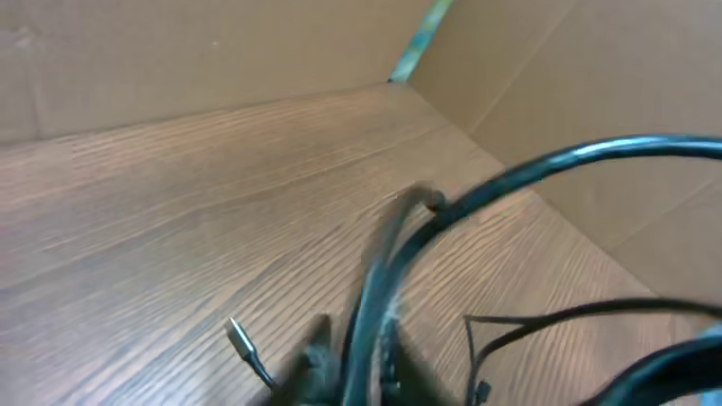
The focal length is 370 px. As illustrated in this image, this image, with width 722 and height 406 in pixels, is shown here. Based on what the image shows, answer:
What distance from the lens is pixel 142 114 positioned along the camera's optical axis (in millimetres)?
458

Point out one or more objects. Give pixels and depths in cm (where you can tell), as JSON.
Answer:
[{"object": "silver-tipped plug", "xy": [241, 336], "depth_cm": 34.2}, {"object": "cable", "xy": [451, 209]}]

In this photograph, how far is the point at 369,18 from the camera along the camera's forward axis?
0.639m

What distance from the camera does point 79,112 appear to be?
0.401m

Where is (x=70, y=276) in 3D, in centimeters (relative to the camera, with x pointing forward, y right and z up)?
(31.6, -25.4, -6.4)

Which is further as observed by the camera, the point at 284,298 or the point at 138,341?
the point at 284,298

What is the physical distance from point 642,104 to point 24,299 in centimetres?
87.5

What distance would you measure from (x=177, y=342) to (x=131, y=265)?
8.9 cm

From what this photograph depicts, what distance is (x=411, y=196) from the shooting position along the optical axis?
598 mm

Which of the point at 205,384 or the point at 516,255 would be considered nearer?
the point at 205,384

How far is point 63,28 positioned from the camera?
33.9cm

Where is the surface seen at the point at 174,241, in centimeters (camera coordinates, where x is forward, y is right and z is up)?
(37.7, -19.4, -4.0)

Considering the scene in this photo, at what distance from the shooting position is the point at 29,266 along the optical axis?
30.9 cm

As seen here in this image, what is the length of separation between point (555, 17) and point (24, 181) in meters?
0.826

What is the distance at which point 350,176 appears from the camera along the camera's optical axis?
0.569 metres

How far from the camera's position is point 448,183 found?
67.5cm

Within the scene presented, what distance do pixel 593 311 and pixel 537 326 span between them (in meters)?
0.154

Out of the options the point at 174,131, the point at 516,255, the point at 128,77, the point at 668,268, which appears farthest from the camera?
the point at 668,268
